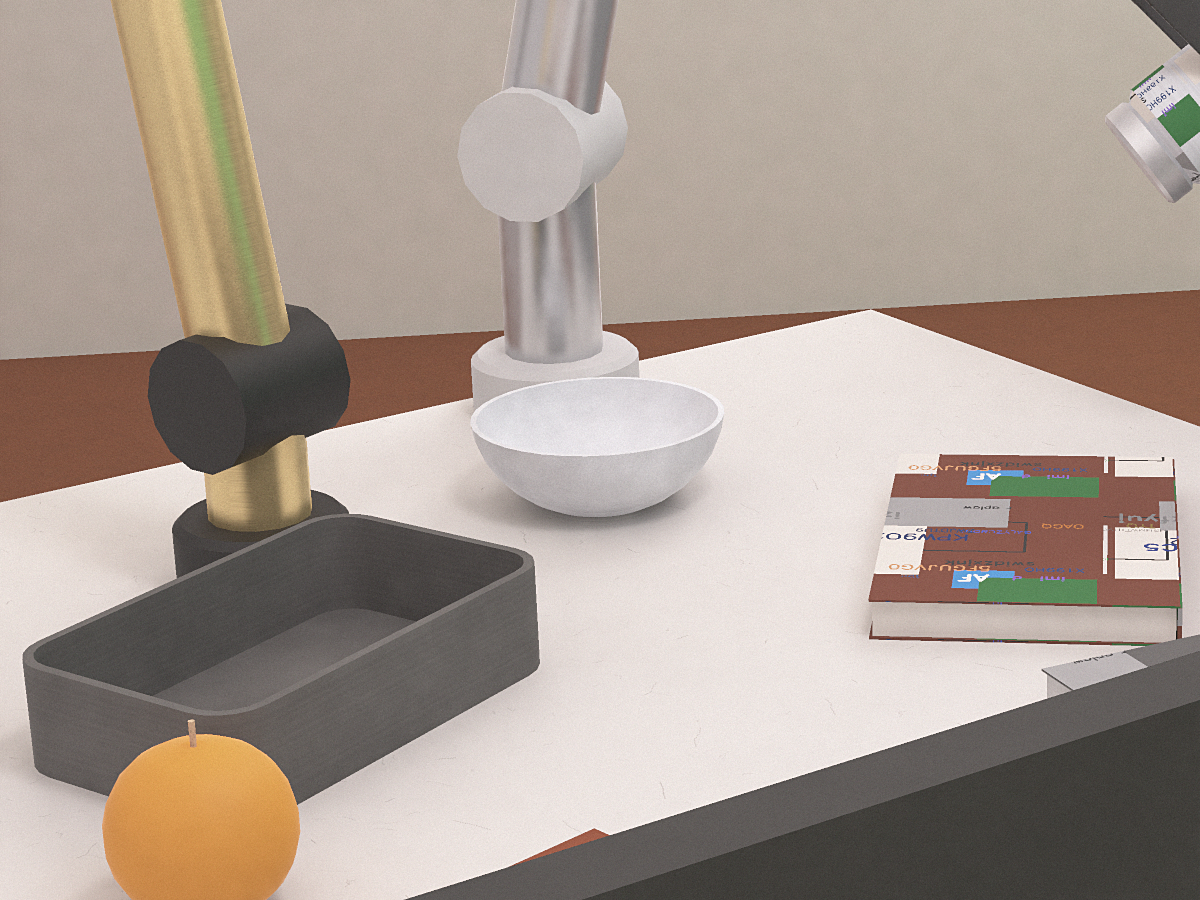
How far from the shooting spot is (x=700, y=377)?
1.70 meters

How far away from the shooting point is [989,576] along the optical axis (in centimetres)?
133.0

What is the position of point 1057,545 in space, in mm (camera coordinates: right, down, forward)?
(214, 45, 1363)

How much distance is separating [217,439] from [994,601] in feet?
1.20

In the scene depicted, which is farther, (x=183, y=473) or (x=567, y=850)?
(x=183, y=473)

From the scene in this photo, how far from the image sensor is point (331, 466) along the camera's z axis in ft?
5.18

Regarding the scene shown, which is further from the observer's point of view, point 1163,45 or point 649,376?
point 1163,45

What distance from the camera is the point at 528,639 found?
1289 millimetres

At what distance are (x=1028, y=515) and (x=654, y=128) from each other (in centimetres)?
293.6

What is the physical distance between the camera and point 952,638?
131.0 centimetres

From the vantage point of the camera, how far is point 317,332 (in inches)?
54.54

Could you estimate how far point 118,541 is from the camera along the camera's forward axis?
148.1cm

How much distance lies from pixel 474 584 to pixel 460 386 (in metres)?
2.80

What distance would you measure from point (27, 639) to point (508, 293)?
38.2 centimetres

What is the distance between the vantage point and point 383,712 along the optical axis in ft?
3.98

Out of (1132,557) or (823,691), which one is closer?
(823,691)

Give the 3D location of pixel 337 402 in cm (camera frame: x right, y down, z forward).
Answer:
(-12.5, -2.3, 139.2)
